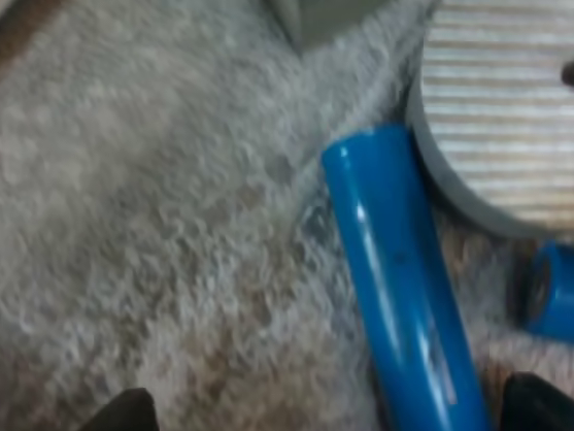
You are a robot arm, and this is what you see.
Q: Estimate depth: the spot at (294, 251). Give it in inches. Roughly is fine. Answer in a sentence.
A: The range from the camera to the spot at (294, 251) is 5 in.
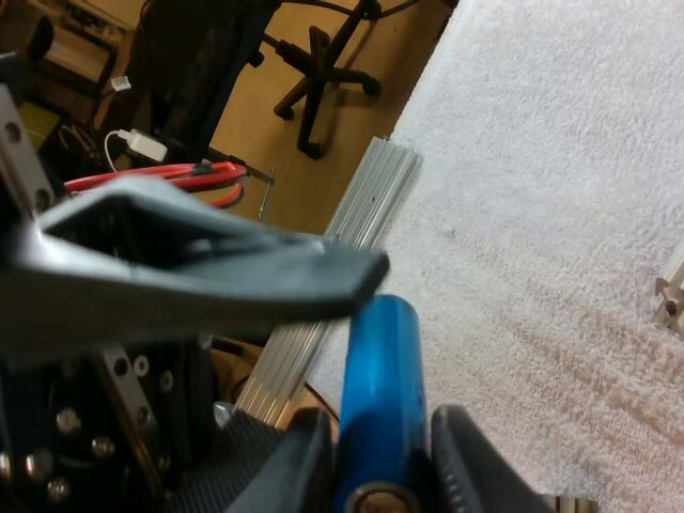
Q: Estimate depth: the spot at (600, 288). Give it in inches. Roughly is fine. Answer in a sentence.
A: The range from the camera to the spot at (600, 288) is 17 in.
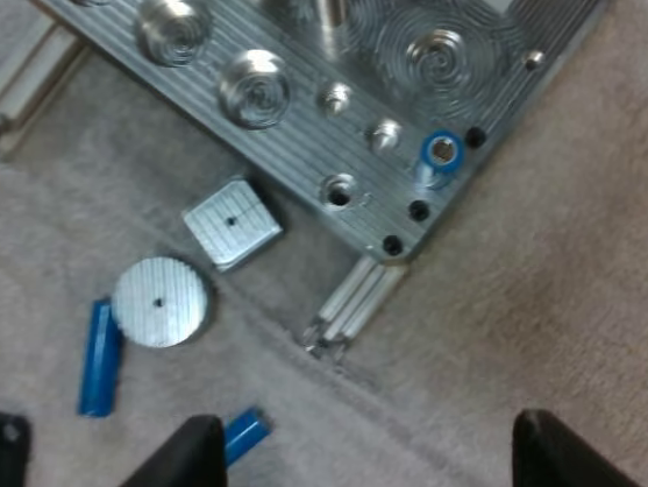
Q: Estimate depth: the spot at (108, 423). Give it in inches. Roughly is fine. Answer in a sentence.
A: The range from the camera to the spot at (108, 423) is 16 in.
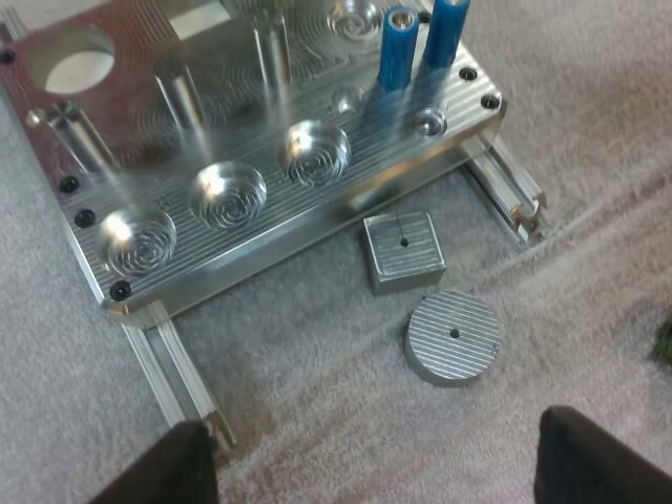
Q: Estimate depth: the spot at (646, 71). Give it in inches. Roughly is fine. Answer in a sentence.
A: The range from the camera to the spot at (646, 71) is 17 in.
